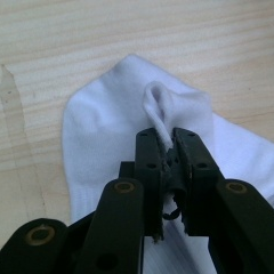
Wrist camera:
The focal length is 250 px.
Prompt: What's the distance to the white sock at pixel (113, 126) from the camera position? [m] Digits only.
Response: 0.109

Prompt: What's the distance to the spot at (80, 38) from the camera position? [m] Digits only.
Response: 0.136

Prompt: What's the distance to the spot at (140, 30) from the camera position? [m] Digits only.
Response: 0.136

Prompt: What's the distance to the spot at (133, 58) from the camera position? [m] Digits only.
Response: 0.110

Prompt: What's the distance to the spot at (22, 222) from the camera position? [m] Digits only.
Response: 0.126

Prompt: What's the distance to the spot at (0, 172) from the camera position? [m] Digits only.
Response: 0.129

